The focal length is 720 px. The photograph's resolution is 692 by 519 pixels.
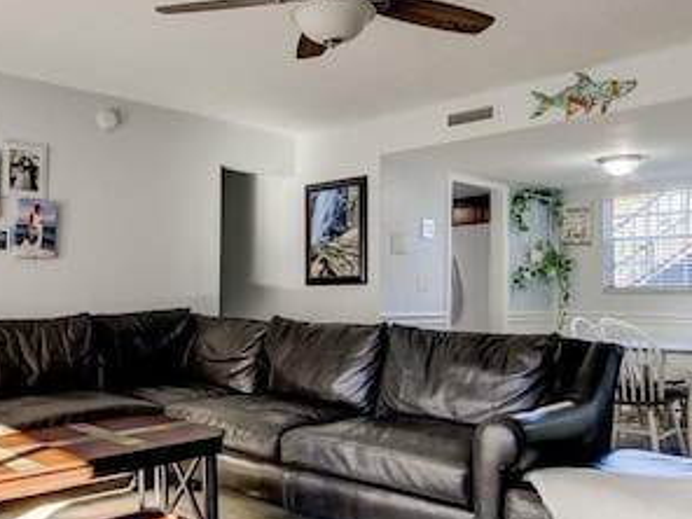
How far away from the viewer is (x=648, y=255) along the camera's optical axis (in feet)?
23.7

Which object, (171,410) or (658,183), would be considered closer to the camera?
(171,410)

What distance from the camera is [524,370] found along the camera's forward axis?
10.8 feet

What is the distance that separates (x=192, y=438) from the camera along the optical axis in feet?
9.18

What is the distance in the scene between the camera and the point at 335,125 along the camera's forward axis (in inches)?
232

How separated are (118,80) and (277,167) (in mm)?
1882

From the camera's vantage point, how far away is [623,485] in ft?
7.87

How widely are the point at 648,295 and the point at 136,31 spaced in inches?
216

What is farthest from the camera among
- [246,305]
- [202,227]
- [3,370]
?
[246,305]

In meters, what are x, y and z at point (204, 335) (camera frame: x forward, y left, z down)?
(4.70, 0.96, 0.51)

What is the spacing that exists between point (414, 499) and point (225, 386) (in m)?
1.84

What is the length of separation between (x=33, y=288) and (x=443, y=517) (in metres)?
3.01

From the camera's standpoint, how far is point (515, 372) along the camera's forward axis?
130 inches

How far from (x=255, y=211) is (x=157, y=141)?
154 centimetres

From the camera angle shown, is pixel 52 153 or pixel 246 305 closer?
pixel 52 153

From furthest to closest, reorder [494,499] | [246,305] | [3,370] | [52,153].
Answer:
[246,305]
[52,153]
[3,370]
[494,499]

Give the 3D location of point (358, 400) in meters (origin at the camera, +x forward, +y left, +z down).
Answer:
(3.78, -0.05, 0.73)

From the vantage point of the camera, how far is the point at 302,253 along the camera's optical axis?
6.19m

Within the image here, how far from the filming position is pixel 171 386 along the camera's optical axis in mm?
4375

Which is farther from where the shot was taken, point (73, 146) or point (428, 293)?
point (428, 293)

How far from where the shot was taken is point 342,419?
357 cm

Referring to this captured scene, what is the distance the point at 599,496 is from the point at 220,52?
116 inches

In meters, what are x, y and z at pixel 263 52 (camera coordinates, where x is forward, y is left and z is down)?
(4.04, 0.49, -1.18)
